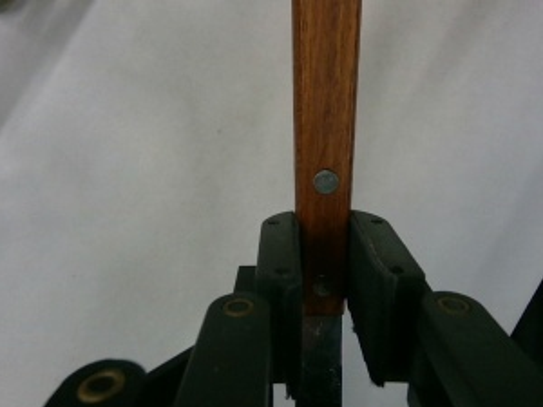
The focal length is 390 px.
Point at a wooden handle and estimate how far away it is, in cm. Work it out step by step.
Position in the image: (324, 18)
Edge pixels: (295, 157), (352, 157)
Apparent size = 352 − 295 = 57 px
Physical size ≈ 1.2 cm
Depth = focal length × physical size / apparent size = 390 × 1.2 / 57 = 8.2 cm
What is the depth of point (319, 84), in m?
0.08
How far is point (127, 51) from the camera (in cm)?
15.2
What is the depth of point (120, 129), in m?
0.15
